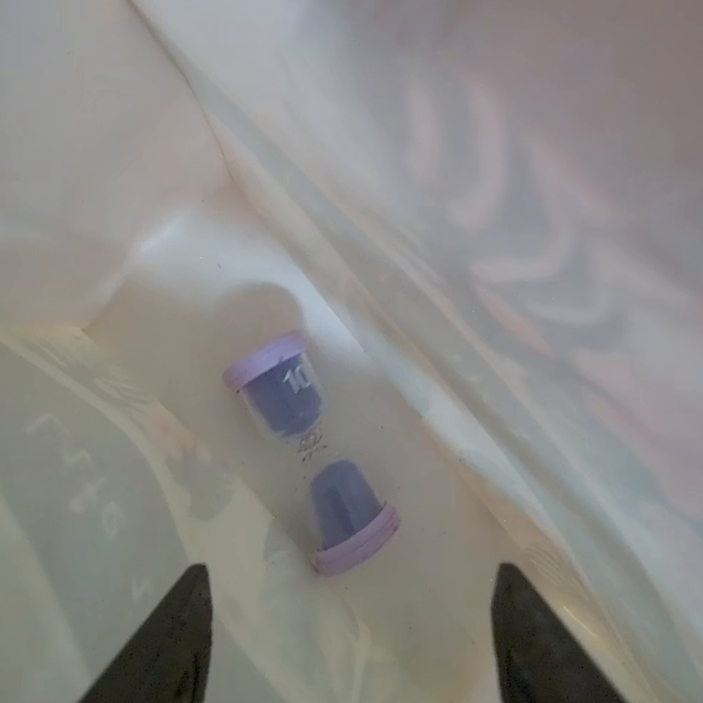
Q1. For alignment with the hourglass @ (311, 452), would you move the gripper left or right?
A1. left

Q2. Teleop check — nudging the hand 31 centimeters forward, would it still be short of the hourglass @ (311, 452)?
A2. no

